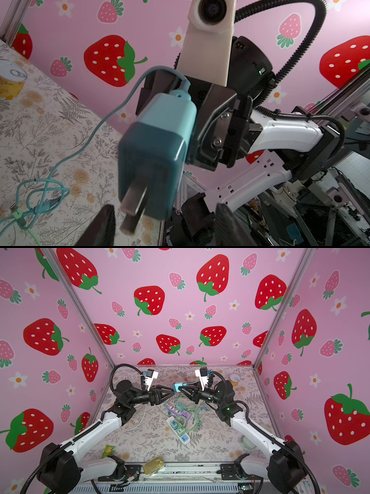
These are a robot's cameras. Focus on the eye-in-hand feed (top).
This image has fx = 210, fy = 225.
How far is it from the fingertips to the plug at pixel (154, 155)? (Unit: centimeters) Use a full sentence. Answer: The straight-line distance between the gripper tips and the plug at pixel (154, 155) is 3.3 cm.
